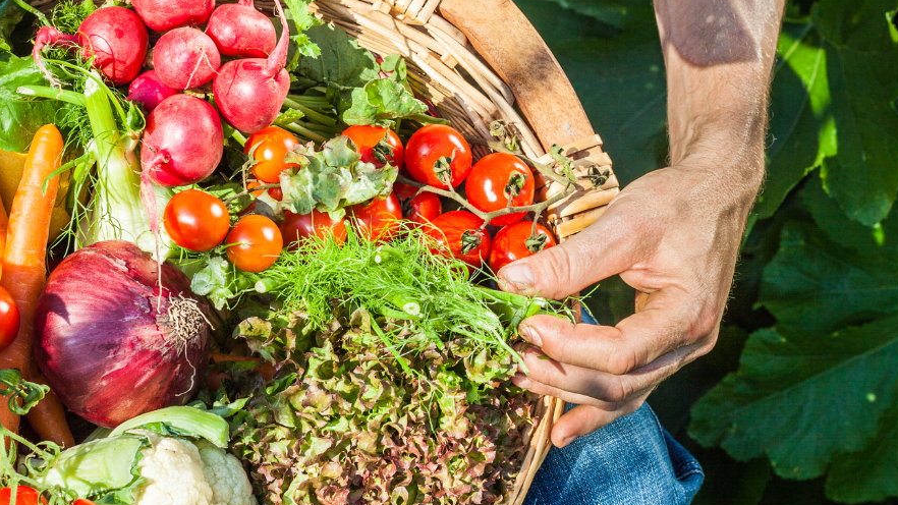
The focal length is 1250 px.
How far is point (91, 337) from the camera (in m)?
0.620
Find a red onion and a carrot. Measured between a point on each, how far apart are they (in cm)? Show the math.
Red onion: pixel (119, 334), depth ≈ 61.9 cm
Carrot: pixel (21, 290), depth ≈ 66.3 cm
Offset in the image plane ≈ 6.5 cm
Depth offset = 66.3 - 61.9 = 4.4 cm
Total distance = √(offset in the image plane² + depth offset²) = √(6.5² + 4.4²) = 7.8 cm
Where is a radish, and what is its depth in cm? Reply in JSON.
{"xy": [240, 18], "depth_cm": 65.3}
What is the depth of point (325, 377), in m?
0.621
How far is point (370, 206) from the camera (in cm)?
68.2
